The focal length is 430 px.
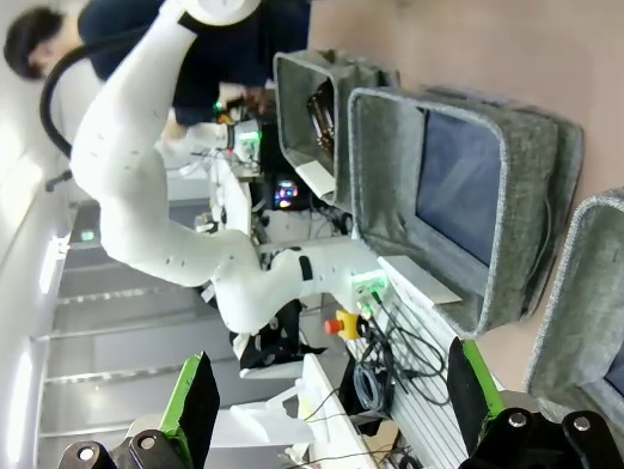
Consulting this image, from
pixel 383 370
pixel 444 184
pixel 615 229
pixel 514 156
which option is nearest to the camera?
pixel 615 229

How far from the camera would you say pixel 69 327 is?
392.5cm

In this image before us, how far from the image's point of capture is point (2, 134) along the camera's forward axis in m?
3.120

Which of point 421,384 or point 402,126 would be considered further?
point 421,384

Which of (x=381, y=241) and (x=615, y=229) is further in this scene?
(x=381, y=241)

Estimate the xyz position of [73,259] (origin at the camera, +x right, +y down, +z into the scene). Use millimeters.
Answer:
(-2937, 270, 4819)

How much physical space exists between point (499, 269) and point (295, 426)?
38.12 inches

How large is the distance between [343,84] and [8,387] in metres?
3.397

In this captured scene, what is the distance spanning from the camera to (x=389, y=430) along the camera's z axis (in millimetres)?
1050

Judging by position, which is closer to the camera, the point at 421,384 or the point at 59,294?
the point at 421,384

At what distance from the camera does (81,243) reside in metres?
5.101

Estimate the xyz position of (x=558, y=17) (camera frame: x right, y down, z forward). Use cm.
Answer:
(23.8, -21.5, 34.1)

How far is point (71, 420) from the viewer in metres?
3.055

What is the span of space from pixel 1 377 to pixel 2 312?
0.551 metres

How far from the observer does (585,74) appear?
32.9 cm

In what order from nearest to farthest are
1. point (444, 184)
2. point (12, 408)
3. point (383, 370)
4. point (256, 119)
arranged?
point (444, 184) → point (383, 370) → point (256, 119) → point (12, 408)

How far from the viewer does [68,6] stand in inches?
173.45

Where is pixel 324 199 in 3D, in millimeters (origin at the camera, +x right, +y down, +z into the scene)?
(22, -61, 752)

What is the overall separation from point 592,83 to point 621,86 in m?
0.032

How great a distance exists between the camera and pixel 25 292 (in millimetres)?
3461

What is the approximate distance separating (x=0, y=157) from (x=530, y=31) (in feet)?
13.179

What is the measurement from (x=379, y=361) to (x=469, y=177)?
656mm

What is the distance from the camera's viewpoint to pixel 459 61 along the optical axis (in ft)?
1.627
